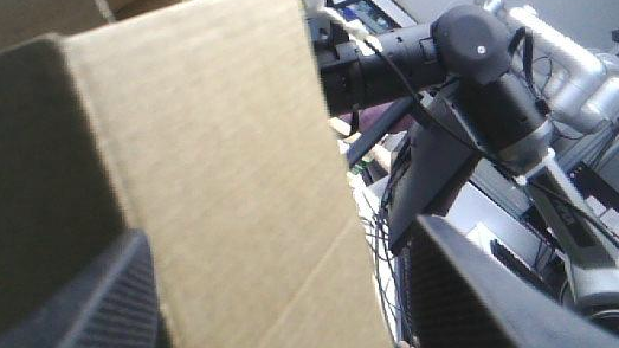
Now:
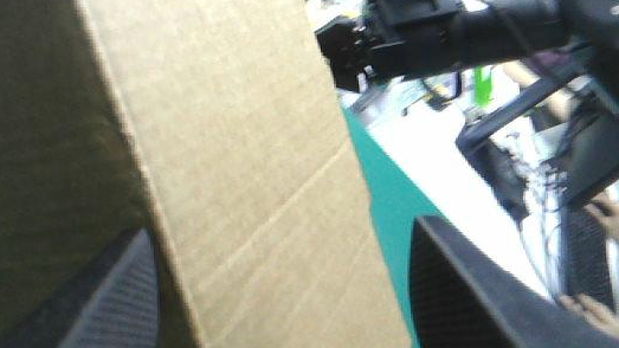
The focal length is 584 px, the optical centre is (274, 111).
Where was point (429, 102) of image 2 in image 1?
hidden
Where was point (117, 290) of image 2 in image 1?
on the gripper
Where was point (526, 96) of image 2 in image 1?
[350, 151]
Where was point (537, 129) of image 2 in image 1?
[367, 184]
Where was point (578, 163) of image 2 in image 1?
[399, 208]
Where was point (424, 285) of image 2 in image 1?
on the gripper
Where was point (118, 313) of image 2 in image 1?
on the gripper
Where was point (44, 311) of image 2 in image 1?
on the gripper
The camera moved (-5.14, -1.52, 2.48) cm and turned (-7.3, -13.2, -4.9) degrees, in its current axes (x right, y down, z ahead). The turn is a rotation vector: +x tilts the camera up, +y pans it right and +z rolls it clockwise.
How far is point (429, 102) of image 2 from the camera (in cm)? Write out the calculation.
Match in image 1: hidden, so can't triangulate
Depth by eye ≈ 108.6 cm
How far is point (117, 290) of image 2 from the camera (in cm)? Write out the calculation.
Match in image 1: it moves with the camera, so can't triangulate
Depth by eye ≈ 9.5 cm
